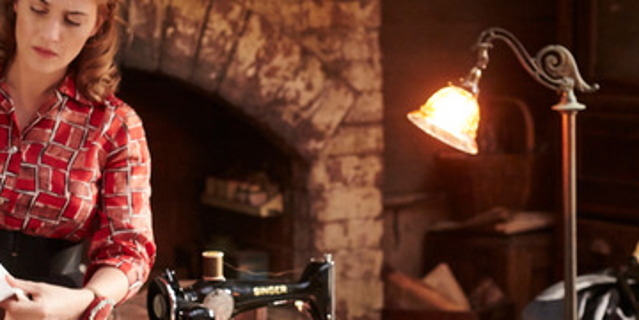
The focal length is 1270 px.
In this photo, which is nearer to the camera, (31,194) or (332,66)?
(31,194)

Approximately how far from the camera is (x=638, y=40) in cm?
545

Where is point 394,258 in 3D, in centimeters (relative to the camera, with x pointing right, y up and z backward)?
(33, -43, -558)

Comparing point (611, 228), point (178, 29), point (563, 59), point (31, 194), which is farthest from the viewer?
point (611, 228)

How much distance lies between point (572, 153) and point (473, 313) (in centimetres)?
203

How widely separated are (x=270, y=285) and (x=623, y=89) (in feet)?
10.2

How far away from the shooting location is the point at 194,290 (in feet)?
8.62

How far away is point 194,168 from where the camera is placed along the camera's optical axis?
5.33 meters

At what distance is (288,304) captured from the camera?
2.85 meters

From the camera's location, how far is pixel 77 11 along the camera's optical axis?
246 centimetres

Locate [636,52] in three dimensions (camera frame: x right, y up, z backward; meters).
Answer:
(1.35, 0.46, -5.46)

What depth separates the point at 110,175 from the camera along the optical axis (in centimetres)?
256

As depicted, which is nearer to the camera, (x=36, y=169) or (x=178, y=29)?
(x=36, y=169)

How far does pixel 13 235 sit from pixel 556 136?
386cm

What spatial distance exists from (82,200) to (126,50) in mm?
1996

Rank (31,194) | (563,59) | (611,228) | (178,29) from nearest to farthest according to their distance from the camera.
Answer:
(31,194) < (563,59) < (178,29) < (611,228)

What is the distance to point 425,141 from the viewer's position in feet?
18.6

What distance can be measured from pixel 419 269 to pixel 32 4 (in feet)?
11.4

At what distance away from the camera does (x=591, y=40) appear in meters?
5.59

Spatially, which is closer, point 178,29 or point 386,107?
point 178,29

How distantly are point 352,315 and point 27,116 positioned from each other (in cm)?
278

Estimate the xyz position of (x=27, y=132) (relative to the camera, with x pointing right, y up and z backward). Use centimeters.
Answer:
(-58, 5, -251)

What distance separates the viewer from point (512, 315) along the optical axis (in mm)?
5386
